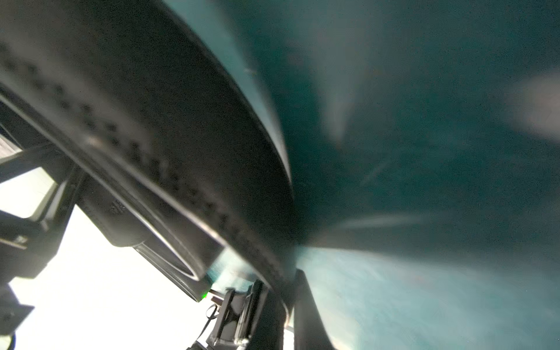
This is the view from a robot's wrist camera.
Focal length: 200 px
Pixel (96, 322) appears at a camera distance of 51.6 cm.
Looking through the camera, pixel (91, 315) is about 51.1 cm away.
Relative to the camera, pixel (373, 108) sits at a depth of 5.1 cm.
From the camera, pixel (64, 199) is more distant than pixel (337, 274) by 3.9 cm.
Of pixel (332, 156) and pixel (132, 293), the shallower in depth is pixel (332, 156).
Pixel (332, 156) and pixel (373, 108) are 2.0 cm apart.
